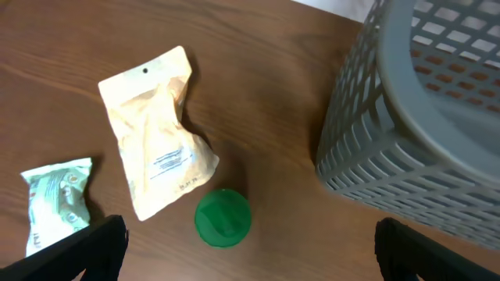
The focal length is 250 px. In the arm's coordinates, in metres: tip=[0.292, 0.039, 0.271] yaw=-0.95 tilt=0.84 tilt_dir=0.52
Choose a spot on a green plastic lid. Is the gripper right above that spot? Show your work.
Green plastic lid: at (223, 218)
Going straight down, the gripper lands at: (227, 238)
Error right in the picture ≈ -0.007 m
Error up in the picture ≈ 0.020 m
Picture right, in the arm's axes = (cos(yaw), sin(yaw)) = (cos(-0.95), sin(-0.95)) = (0.582, -0.813)
Picture up, in the arm's axes = (-sin(yaw), cos(yaw)) = (0.813, 0.582)
Move = error right · picture right + error up · picture up = -0.007 · (0.582, -0.813) + 0.020 · (0.813, 0.582) = (0.012, 0.017) m
Goal = tip + move = (0.292, 0.039) + (0.012, 0.017) = (0.304, 0.056) m
Distance to move = √(0.012² + 0.017²) = 0.021 m
Lined up (within 0.02 m)? 0.021 ≥ 0.02, so no
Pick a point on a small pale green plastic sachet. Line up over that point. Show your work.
Small pale green plastic sachet: at (57, 204)
Going straight down, the gripper lands at: (227, 238)
Error right in the picture ≈ -0.204 m
Error up in the picture ≈ 0.033 m
Picture right, in the arm's axes = (cos(yaw), sin(yaw)) = (cos(-0.95), sin(-0.95)) = (0.582, -0.813)
Picture up, in the arm's axes = (-sin(yaw), cos(yaw)) = (0.813, 0.582)
Move = error right · picture right + error up · picture up = -0.204 · (0.582, -0.813) + 0.033 · (0.813, 0.582) = (-0.092, 0.185) m
Goal = tip + move = (0.292, 0.039) + (-0.092, 0.185) = (0.200, 0.224) m
Distance to move = √((-0.092)² + 0.185²) = 0.207 m
Lined up before the move (within 0.02 m)? 0.207 ≥ 0.02, so no
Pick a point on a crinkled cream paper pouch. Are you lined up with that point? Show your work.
Crinkled cream paper pouch: at (157, 133)
Going straight down, the gripper lands at: (227, 238)
Error right in the picture ≈ -0.105 m
Error up in the picture ≈ 0.139 m
Picture right, in the arm's axes = (cos(yaw), sin(yaw)) = (cos(-0.95), sin(-0.95)) = (0.582, -0.813)
Picture up, in the arm's axes = (-sin(yaw), cos(yaw)) = (0.813, 0.582)
Move = error right · picture right + error up · picture up = -0.105 · (0.582, -0.813) + 0.139 · (0.813, 0.582) = (0.052, 0.166) m
Goal = tip + move = (0.292, 0.039) + (0.052, 0.166) = (0.344, 0.205) m
Distance to move = √(0.052² + 0.166²) = 0.174 m
Lined up (within 0.02 m)? 0.174 ≥ 0.02, so no
